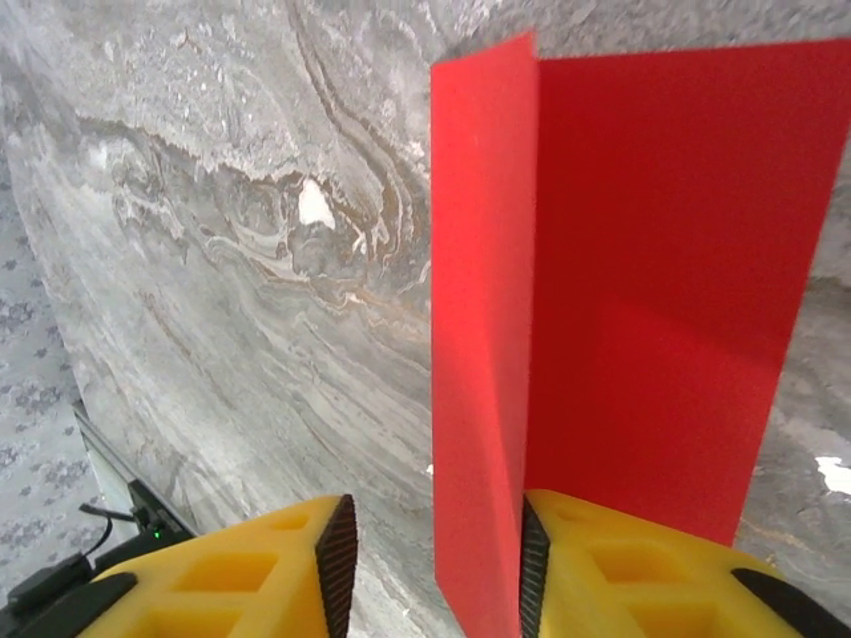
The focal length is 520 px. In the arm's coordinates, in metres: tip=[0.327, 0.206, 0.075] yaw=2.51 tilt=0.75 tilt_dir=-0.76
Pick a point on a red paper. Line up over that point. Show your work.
Red paper: at (686, 162)
Going straight down, the gripper lands at: (580, 400)
Offset right in the image ≈ 0.018 m
Offset up in the image ≈ 0.059 m
Image right, in the arm's axes = (cos(yaw), sin(yaw)) = (cos(2.51), sin(2.51)) = (-0.807, 0.590)
Image up, in the arm's axes = (-sin(yaw), cos(yaw)) = (-0.590, -0.807)
Move = offset right × image right + offset up × image up = 0.018 × (-0.807, 0.590) + 0.059 × (-0.590, -0.807) = (-0.049, -0.037) m
Target = tip + move = (0.327, 0.206) + (-0.049, -0.037) = (0.278, 0.169) m
Length of the move = √((-0.049)² + (-0.037)²) = 0.061 m
Lined up before moving (within 0.02 m)? 0.061 ≥ 0.02, so no
